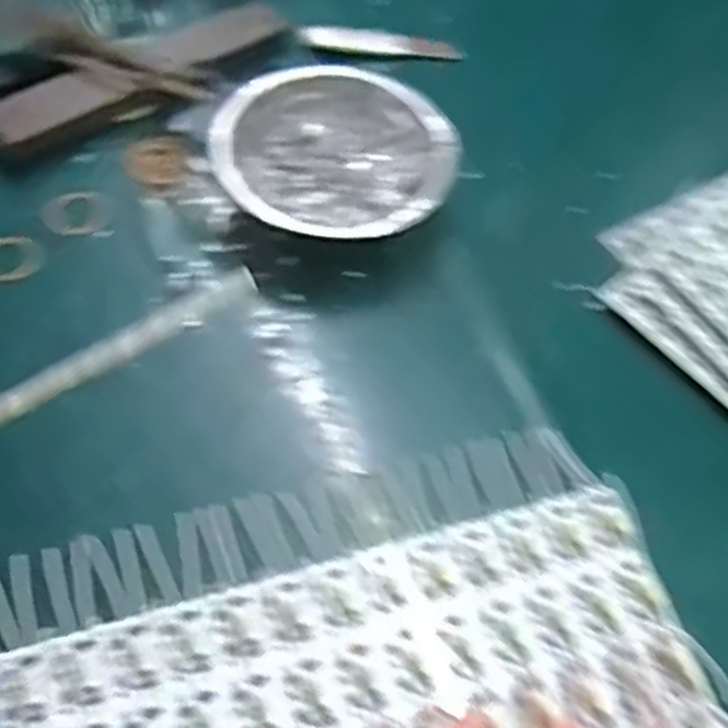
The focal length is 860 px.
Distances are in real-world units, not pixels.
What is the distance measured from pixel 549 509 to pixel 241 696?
0.543ft

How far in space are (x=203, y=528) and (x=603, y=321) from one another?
9.50 inches

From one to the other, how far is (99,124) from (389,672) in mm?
354

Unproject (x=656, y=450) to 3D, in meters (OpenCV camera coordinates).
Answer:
(0.147, 0.044, 0.435)

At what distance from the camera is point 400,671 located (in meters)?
0.37

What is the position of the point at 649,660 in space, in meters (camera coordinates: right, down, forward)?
(0.126, 0.131, 0.380)

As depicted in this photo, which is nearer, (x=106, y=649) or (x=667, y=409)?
(x=106, y=649)

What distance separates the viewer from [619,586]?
1.301 ft

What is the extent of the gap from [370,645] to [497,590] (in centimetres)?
6.3

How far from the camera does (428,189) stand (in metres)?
0.48

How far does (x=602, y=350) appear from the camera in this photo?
1.526 feet

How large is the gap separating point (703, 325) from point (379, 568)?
8.41 inches

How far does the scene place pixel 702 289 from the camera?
1.492 ft

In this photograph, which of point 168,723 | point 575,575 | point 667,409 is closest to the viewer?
point 168,723

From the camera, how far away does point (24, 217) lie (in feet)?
1.58

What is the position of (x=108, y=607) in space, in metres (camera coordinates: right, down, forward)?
(-0.110, 0.105, 0.373)

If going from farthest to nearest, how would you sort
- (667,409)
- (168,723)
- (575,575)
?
(667,409) → (575,575) → (168,723)

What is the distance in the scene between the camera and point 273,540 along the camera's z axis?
0.39 metres

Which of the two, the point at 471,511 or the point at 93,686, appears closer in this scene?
the point at 93,686

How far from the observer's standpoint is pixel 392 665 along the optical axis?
369 millimetres

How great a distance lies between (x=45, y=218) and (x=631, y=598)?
1.201ft

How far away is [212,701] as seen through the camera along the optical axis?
35.7cm

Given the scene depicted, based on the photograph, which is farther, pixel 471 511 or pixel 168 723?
pixel 471 511
